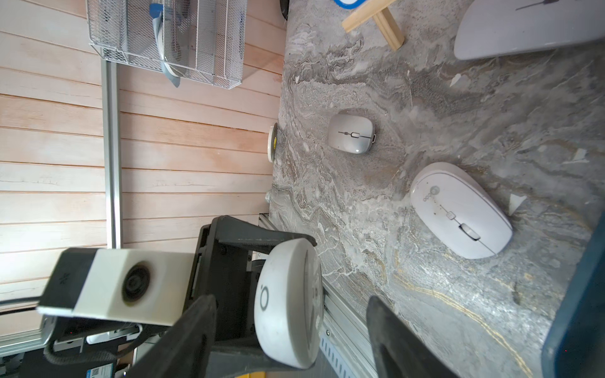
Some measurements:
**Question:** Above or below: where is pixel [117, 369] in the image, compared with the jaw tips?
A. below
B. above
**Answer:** A. below

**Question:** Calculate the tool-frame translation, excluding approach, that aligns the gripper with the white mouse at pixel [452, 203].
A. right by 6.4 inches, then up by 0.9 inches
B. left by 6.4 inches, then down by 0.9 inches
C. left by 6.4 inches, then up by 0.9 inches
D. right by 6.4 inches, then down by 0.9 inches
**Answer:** D. right by 6.4 inches, then down by 0.9 inches

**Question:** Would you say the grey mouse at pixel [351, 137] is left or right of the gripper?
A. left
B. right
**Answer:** B. right

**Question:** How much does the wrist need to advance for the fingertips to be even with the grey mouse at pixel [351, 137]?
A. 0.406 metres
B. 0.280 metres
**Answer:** B. 0.280 metres

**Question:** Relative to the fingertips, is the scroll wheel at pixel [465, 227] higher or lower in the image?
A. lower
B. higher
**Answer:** B. higher

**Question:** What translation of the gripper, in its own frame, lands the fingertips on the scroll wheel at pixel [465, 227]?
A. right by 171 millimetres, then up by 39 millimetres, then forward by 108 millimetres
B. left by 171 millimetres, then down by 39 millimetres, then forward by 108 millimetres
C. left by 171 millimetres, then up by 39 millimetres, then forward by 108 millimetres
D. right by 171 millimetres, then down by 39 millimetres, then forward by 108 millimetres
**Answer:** D. right by 171 millimetres, then down by 39 millimetres, then forward by 108 millimetres

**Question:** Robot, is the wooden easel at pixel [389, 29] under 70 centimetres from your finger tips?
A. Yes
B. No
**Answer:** A. Yes

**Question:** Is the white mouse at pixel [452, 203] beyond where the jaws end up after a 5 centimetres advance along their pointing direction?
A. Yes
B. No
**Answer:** A. Yes

